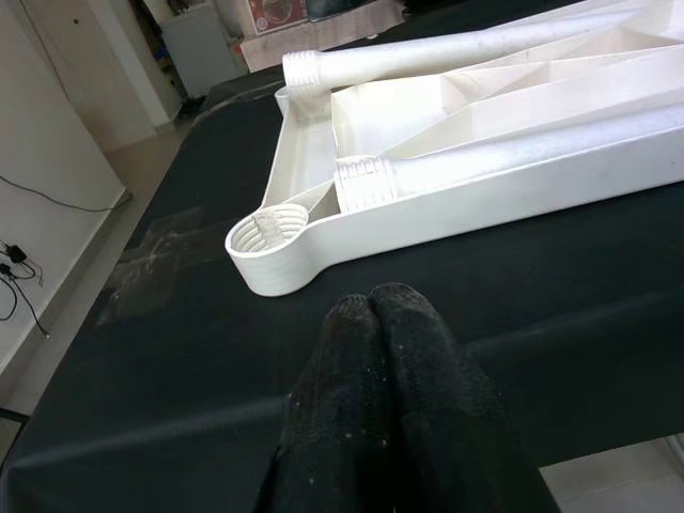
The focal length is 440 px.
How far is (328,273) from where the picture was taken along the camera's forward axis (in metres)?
0.272

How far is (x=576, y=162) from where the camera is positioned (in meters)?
0.236

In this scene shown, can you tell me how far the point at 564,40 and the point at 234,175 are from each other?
1.115ft

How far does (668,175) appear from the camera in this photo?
24.4 centimetres

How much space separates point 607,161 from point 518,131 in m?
0.056

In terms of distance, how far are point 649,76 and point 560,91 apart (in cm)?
6.0

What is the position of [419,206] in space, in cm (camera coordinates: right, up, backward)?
(4.0, 2.8, -24.9)

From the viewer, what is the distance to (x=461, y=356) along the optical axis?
0.224 feet

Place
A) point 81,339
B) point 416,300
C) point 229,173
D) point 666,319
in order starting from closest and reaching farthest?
point 416,300, point 666,319, point 81,339, point 229,173

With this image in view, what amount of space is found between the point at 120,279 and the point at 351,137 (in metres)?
0.245

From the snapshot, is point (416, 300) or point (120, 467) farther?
point (120, 467)

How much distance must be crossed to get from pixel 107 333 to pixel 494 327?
24.3 cm

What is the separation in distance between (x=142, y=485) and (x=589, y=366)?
0.227m

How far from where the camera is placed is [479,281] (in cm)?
23.1

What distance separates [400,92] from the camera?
1.461 feet

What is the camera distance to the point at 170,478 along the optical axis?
222mm

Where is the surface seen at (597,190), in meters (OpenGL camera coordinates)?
(0.141, 0.037, -0.248)

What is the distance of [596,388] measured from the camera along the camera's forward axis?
0.664ft

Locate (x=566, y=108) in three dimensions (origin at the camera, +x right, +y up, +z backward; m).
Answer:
(0.165, 0.112, -0.332)

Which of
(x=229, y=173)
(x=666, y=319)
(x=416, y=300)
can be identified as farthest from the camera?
(x=229, y=173)

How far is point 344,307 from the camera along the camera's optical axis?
0.276ft

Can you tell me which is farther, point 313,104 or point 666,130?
point 313,104

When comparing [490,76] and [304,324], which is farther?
[490,76]
